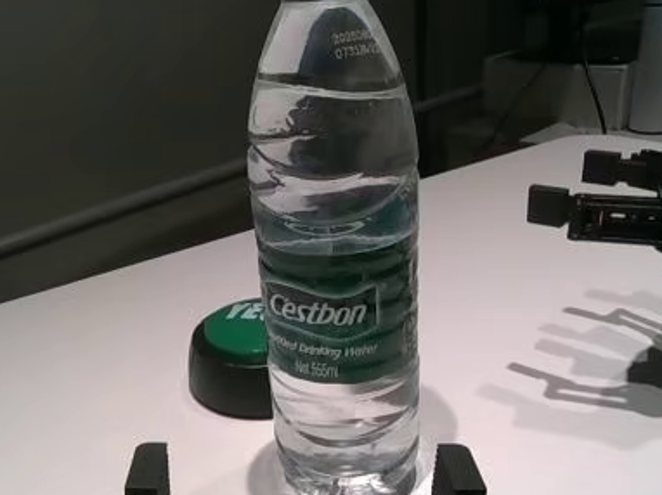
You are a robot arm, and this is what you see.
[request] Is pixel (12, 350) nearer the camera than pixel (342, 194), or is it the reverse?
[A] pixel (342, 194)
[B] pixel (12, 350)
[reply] [A]
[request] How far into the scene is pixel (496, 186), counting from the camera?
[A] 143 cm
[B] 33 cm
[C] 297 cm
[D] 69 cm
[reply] [D]
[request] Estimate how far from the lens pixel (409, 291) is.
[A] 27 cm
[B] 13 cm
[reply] [A]
